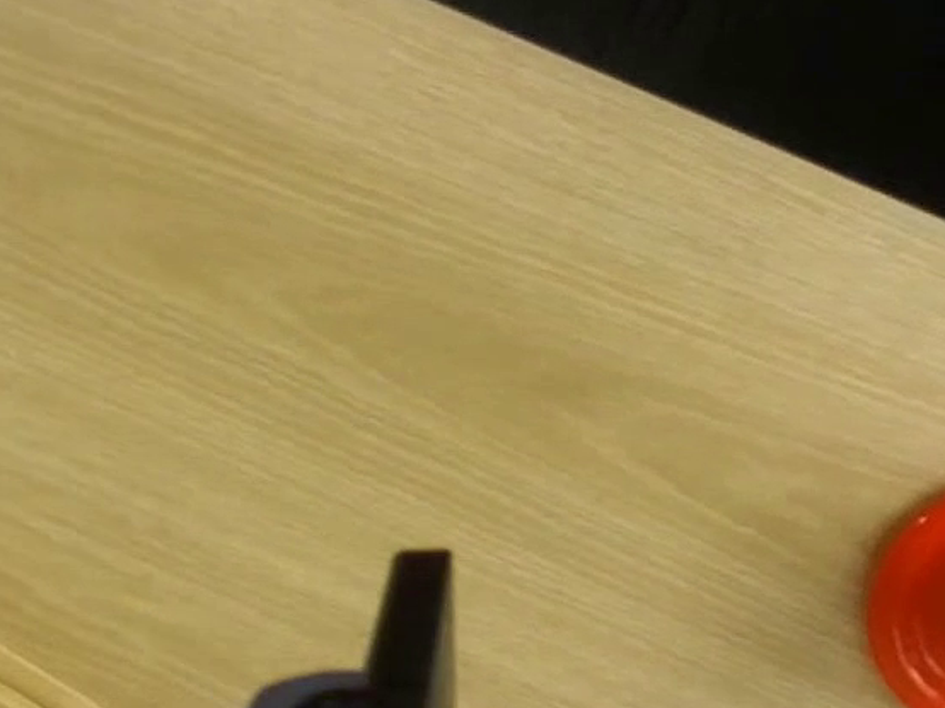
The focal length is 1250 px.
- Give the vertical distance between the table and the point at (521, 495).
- Around 0 centimeters
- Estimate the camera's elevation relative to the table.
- Around 55 centimeters
